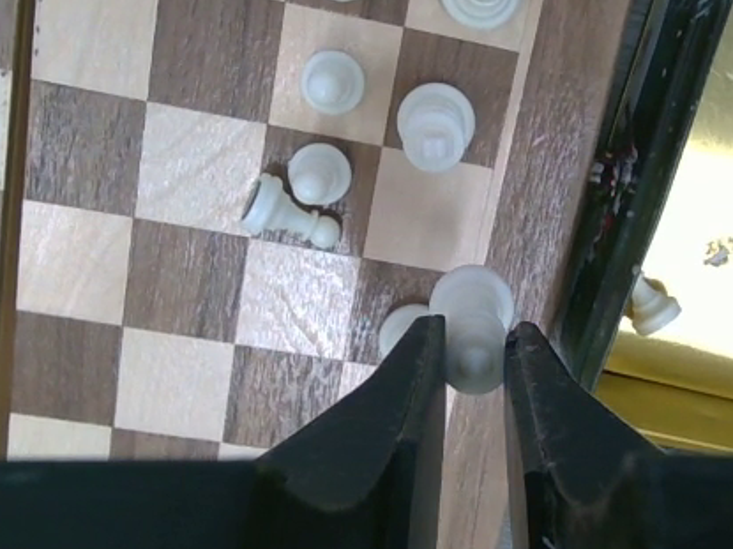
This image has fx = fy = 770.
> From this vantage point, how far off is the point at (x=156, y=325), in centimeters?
22
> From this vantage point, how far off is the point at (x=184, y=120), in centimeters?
20
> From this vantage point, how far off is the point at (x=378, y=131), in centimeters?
20
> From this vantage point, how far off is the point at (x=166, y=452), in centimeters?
23
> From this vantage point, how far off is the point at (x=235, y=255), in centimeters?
21
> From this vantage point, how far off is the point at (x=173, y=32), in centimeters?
19
